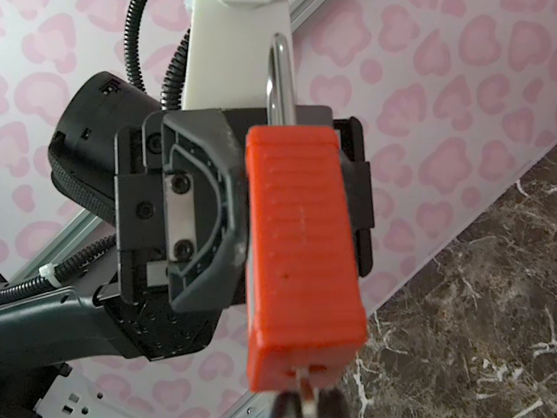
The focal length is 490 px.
(1) What's the additional depth of pixel (30, 233) compared with pixel (283, 1) in centimetres? Roughly is fine.
Solution: 55
(2) Say the depth of pixel (160, 241). [centimetres] Roughly is fine.
Solution: 19
(3) 40 centimeters — is pixel (143, 105) closer than that to the camera?
Solution: Yep
(4) Which is further into the scene, pixel (392, 303) or pixel (441, 412)?
Solution: pixel (392, 303)
